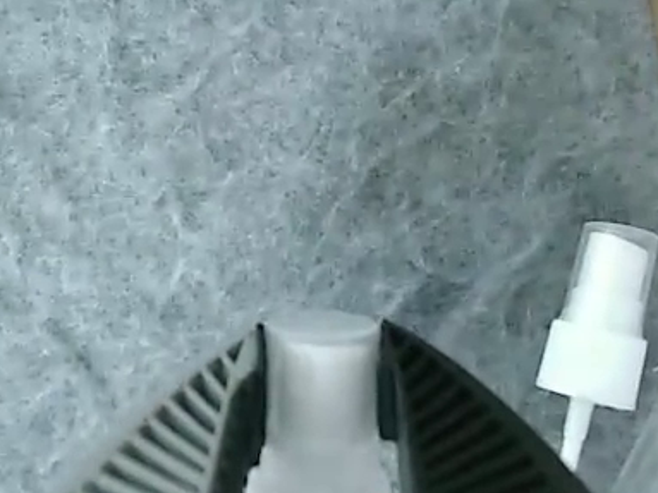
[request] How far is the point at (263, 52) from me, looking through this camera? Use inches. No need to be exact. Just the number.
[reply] 7
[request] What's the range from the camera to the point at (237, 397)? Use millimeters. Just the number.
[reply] 115
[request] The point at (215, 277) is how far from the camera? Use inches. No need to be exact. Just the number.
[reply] 7
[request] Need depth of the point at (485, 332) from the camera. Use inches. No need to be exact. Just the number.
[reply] 7
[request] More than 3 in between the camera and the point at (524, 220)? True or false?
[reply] true
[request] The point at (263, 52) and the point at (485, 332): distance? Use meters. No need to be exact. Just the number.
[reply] 0.08
